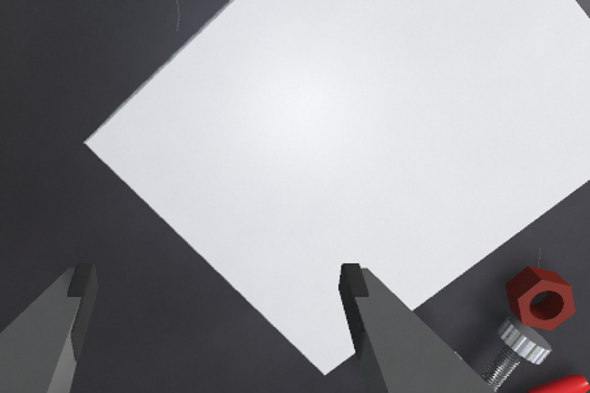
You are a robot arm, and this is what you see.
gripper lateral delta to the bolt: right: 18.2 centimetres
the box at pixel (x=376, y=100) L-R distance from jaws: right: 7.0 centimetres
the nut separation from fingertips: 29.2 centimetres
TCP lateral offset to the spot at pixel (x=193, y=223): left: 1.2 centimetres
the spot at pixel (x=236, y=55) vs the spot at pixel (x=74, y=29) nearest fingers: the spot at pixel (x=236, y=55)
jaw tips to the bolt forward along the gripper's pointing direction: 11.5 centimetres
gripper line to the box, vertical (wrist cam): up: 0.7 centimetres
